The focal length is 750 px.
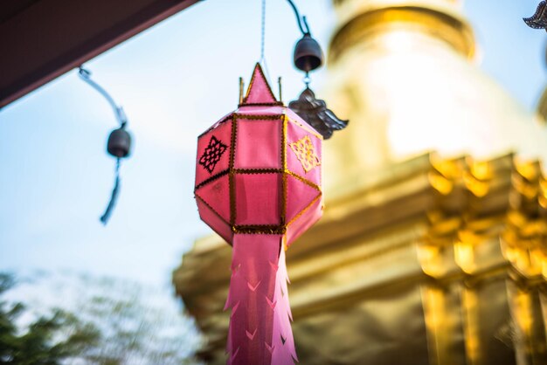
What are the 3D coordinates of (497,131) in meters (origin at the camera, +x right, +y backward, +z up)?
(1.54, -5.14, 0.35)

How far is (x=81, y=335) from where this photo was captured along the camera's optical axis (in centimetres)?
487

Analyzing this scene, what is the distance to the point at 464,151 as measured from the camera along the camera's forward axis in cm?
483

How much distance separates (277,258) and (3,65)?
1566 mm

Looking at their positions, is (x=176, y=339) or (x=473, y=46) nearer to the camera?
(x=176, y=339)

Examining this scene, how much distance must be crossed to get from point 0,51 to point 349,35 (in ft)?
12.2

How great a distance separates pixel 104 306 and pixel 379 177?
83.7 inches

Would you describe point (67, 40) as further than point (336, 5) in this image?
No

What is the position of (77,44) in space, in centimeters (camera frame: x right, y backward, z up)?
(-81, -308, 57)

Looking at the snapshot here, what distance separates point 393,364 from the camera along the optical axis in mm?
4156

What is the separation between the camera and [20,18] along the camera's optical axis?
9.70ft

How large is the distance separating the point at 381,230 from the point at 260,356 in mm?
2462

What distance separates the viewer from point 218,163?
95.9 inches

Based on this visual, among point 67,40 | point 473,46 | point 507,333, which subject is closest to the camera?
point 67,40

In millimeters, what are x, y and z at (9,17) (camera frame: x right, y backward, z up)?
(-1042, -2955, 653)

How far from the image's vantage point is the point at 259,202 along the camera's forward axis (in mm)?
2340

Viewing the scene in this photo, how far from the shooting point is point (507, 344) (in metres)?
3.95

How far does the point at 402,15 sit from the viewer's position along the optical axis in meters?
6.16

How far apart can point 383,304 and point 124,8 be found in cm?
242

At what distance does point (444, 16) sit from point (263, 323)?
4589 mm

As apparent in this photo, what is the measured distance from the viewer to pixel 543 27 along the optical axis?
6.95 ft

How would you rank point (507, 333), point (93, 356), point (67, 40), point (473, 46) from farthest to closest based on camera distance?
point (473, 46) > point (93, 356) > point (507, 333) > point (67, 40)
